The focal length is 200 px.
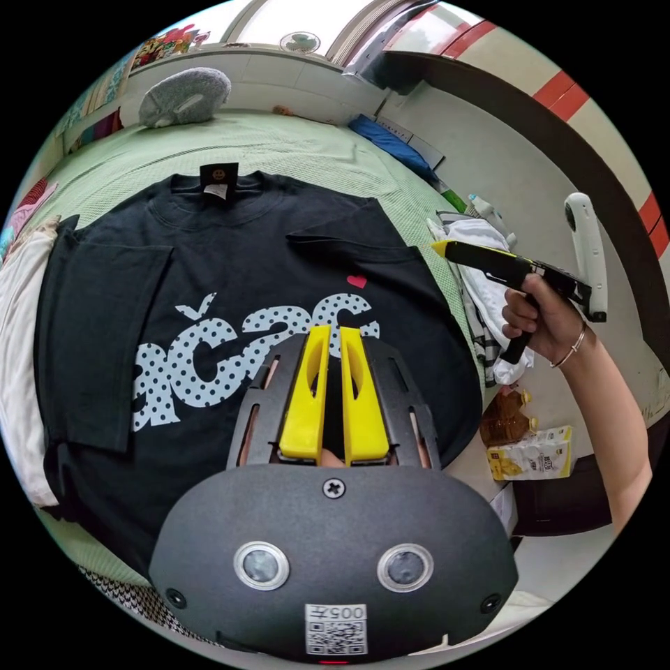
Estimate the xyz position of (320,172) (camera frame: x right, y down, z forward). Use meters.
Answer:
(-0.041, -0.427, 0.393)

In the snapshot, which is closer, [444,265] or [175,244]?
[175,244]

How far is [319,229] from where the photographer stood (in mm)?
284

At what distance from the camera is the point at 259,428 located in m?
0.066

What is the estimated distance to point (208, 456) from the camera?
0.138 metres

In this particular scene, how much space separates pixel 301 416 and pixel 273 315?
0.539ft

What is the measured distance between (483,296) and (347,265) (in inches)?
11.79

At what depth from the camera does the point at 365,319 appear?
25.6 cm

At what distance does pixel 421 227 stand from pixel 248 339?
19.67 inches

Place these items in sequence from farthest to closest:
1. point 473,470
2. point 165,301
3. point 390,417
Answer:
point 473,470
point 165,301
point 390,417

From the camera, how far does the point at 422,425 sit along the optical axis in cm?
7.0

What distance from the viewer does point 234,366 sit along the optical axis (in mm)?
181

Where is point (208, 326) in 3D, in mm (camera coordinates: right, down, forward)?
(-135, -13, 181)

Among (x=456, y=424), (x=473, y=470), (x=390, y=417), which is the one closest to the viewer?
(x=390, y=417)

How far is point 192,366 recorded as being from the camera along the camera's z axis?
0.537 ft

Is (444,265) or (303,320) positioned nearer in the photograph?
(303,320)

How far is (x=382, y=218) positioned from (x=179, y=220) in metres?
0.358

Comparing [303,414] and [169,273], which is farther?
[169,273]

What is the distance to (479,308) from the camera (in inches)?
13.41

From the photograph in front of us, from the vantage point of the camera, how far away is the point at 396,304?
28.4 centimetres

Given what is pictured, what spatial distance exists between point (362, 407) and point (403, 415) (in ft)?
0.057

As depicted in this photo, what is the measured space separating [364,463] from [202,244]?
28.9 centimetres

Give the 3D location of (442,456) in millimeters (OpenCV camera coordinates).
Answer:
(153, 167, 229)
